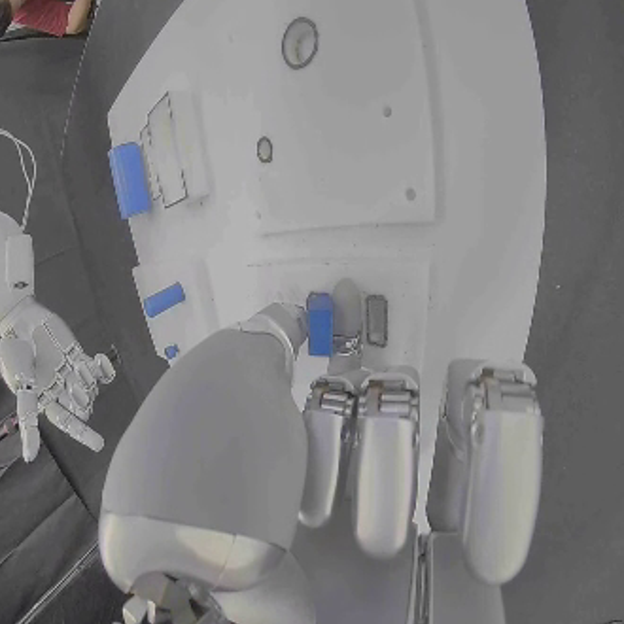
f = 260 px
How much distance lies between the point at (123, 120) and the point at (468, 273), point to point in mm?
301 mm

Guess how far the point at (458, 348) is from the lens. [mm]
108 mm

camera distance: the point at (182, 241) less than the point at (390, 246)?
no

What's the distance from my viewpoint to the point at (468, 273) in mm?
98 mm

